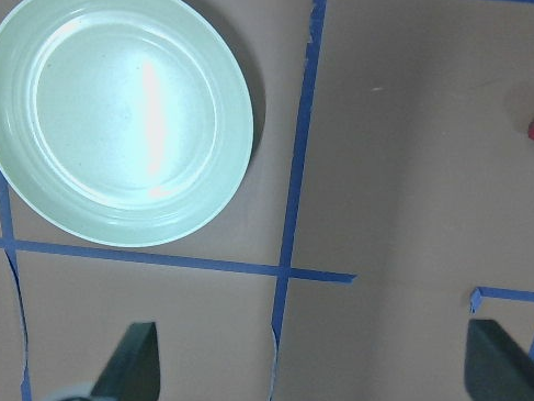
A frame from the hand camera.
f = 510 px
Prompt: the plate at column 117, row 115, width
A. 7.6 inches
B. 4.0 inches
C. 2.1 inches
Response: A. 7.6 inches

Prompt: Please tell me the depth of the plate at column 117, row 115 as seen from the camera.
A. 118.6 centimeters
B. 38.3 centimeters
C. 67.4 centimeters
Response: B. 38.3 centimeters

